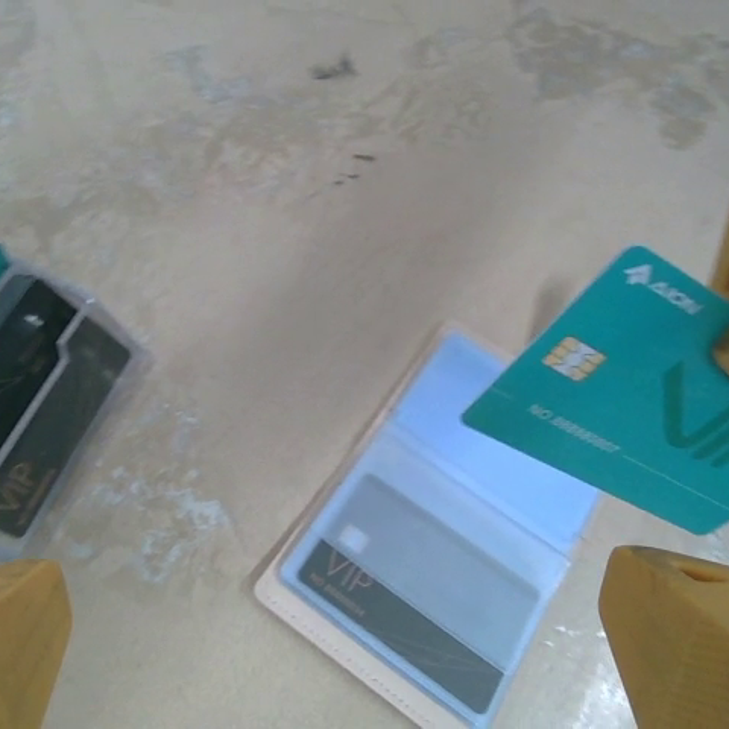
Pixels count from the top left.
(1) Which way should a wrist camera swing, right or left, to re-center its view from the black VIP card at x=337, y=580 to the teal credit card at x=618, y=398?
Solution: Right
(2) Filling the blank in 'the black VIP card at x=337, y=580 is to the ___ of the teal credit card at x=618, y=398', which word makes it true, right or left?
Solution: Left
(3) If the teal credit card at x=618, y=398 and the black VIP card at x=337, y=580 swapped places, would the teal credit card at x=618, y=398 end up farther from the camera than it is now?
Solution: Yes
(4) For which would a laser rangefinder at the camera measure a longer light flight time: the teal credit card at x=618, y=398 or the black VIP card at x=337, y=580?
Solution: The black VIP card
